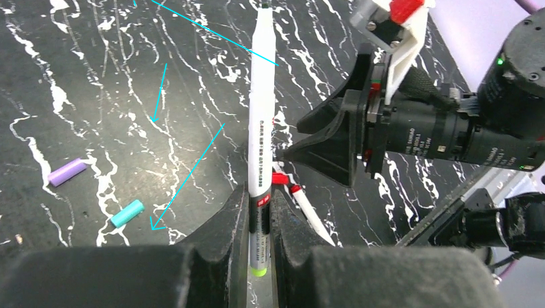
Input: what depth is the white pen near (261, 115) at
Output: The depth of the white pen near (261, 115) is 11 cm.
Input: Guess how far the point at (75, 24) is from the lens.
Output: The distance between the lens and the point at (75, 24) is 30 cm.
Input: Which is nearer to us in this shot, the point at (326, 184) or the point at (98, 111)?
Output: Between the point at (326, 184) and the point at (98, 111), the one that comes first in depth is the point at (98, 111).
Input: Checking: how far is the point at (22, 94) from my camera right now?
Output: The distance between the lens and the point at (22, 94) is 26 cm.
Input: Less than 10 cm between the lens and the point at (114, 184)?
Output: No
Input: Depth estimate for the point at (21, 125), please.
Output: The point at (21, 125) lies at roughly 26 cm from the camera.
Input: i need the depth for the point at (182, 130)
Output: In this image, the depth of the point at (182, 130) is roughly 32 cm.
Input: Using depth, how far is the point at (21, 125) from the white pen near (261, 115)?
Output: The distance from the point at (21, 125) to the white pen near (261, 115) is 27 cm.
